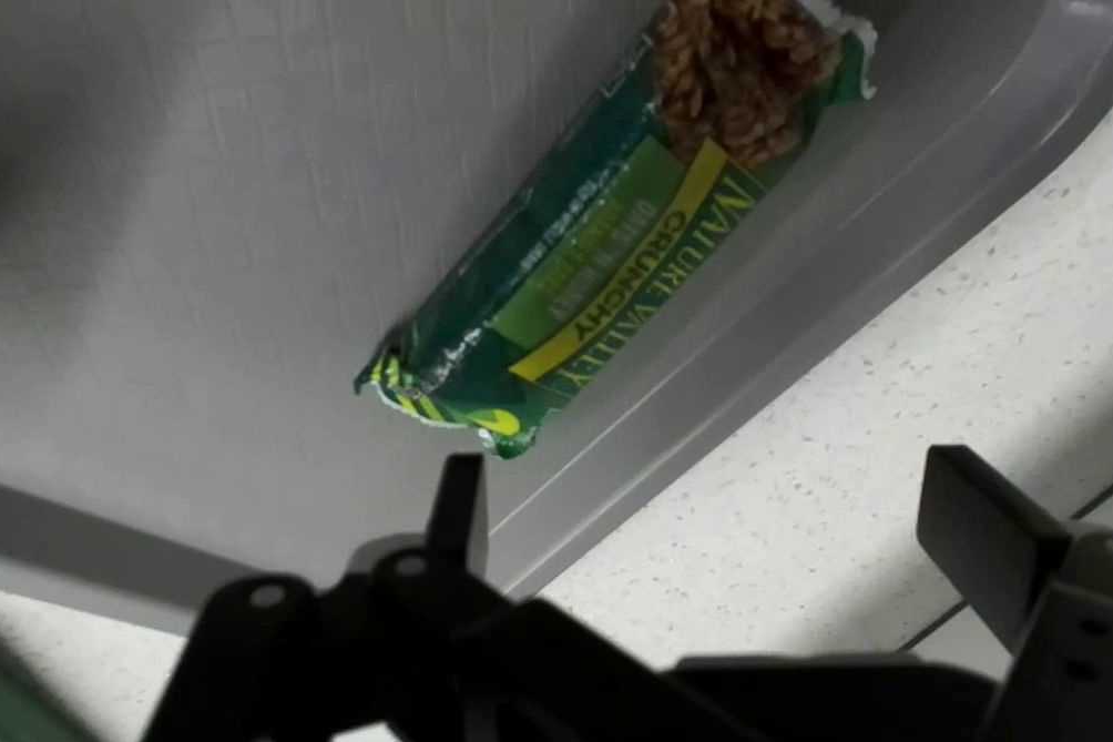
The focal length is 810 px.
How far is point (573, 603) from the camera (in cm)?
30.6
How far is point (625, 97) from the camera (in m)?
0.16
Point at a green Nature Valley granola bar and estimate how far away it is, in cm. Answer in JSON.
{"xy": [690, 134], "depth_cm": 16.1}
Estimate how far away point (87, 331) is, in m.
0.18
